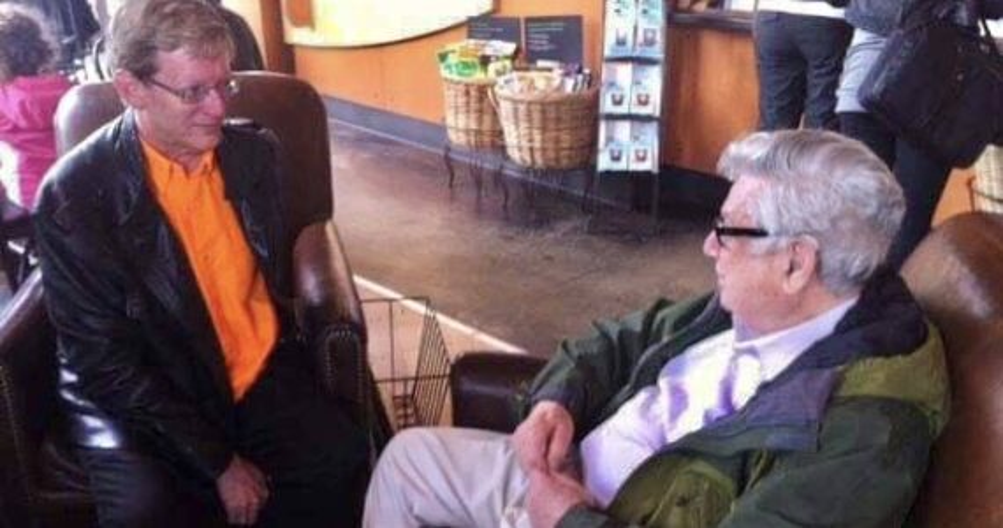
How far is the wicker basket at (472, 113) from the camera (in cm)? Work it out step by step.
Edges: (473, 79), (473, 149)
True size ≈ 28.6 cm
Size in pixels = 149 − 79 = 70 px
Focal length ≈ 970 px
Depth = focal length × true size / size in pixels = 970 × 28.6 / 70 = 396.3 cm
